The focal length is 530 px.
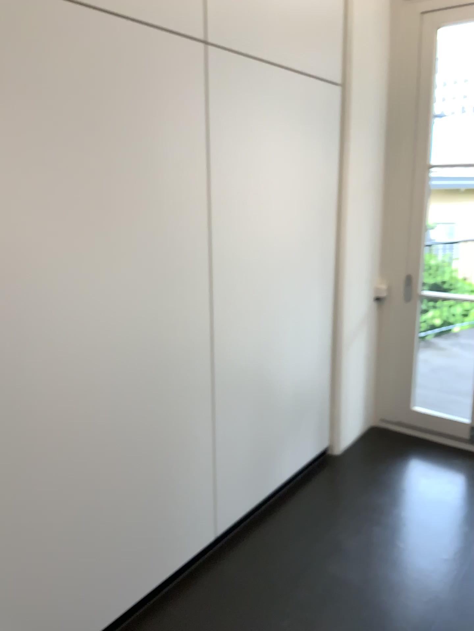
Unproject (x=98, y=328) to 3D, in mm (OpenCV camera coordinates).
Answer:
(-449, 63, 1743)

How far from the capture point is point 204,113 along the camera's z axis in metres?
2.03

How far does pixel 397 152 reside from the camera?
328 centimetres

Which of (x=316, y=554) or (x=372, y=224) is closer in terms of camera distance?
(x=316, y=554)

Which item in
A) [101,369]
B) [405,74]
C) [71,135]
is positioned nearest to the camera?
[71,135]

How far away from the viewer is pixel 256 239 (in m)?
2.42

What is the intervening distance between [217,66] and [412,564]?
2.23 m

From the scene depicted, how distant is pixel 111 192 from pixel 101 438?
83 cm

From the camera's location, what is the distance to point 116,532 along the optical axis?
1923mm

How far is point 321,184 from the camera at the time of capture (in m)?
2.84

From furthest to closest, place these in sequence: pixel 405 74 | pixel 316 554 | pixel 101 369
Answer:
pixel 405 74, pixel 316 554, pixel 101 369

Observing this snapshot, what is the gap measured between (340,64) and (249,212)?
1.10 meters

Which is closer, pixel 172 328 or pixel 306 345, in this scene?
pixel 172 328

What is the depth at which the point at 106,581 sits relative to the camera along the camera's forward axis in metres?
1.91

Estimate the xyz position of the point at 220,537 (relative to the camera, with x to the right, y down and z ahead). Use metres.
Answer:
(-0.08, 1.07, 2.48)

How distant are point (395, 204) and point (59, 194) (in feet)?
7.75

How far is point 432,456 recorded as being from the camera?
130 inches

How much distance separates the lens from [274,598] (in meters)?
2.14

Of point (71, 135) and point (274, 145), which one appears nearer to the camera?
point (71, 135)

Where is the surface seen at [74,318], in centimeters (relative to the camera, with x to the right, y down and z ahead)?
(-50, 3, 166)

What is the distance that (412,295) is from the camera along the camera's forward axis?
11.1 ft

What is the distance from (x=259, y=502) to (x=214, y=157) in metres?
1.74

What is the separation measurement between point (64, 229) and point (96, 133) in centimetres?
32
